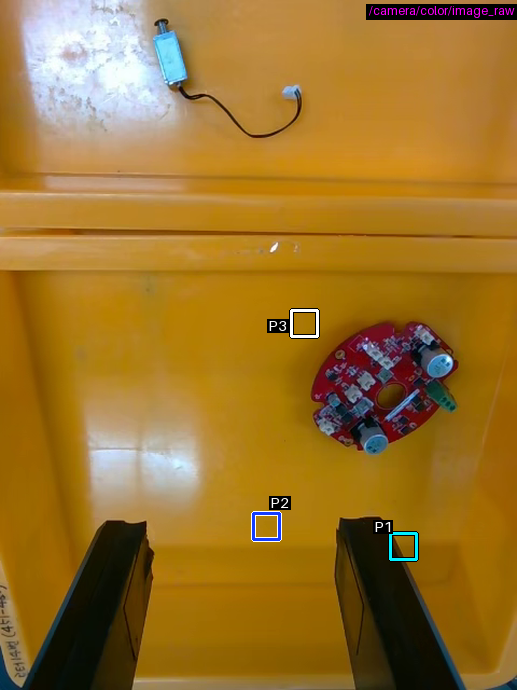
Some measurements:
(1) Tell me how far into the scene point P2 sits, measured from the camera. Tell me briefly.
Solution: The camera is separated from point P2 by 0.314m.
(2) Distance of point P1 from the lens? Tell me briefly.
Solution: The distance between the lens and point P1 is 0.326m.
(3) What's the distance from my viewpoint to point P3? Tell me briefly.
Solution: The z-distance from the camera to point P3 is 0.256m.
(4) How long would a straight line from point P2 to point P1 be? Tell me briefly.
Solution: Going straight from point P2 to point P1 covers 0.109m.
